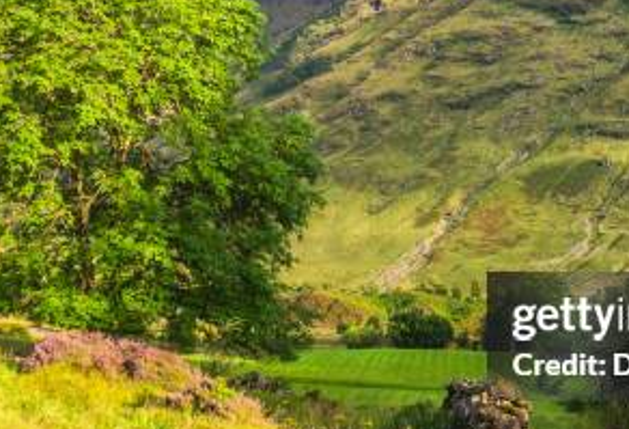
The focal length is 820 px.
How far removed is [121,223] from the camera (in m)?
26.4

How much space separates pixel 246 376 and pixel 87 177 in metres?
8.93

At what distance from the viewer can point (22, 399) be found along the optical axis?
1773 centimetres

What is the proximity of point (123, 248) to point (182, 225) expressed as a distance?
103 inches

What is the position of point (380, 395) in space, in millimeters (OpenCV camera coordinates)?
(3329, 9041, 41533)

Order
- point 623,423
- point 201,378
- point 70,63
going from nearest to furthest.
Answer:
point 201,378, point 70,63, point 623,423

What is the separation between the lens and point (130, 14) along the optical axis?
1083 inches

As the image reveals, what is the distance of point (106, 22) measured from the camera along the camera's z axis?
26856 mm

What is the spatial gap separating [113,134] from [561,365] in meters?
30.3

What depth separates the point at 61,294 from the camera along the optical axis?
998 inches

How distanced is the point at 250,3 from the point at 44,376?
15.5 meters

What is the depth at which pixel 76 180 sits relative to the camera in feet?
91.1

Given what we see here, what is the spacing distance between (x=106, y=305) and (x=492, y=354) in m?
32.9

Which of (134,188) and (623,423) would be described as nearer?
(134,188)

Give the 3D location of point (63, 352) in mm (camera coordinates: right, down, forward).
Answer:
(-6163, 3383, 20946)

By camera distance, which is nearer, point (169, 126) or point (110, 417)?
point (110, 417)

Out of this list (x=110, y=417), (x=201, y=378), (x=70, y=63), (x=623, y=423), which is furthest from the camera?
(x=623, y=423)

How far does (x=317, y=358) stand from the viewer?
6778 cm

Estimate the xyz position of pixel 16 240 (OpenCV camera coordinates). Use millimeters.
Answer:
(-9332, 786, 26625)

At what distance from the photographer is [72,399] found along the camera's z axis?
729 inches

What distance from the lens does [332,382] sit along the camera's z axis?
4958cm

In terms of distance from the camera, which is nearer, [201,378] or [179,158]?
[201,378]

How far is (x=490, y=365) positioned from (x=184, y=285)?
2548 centimetres
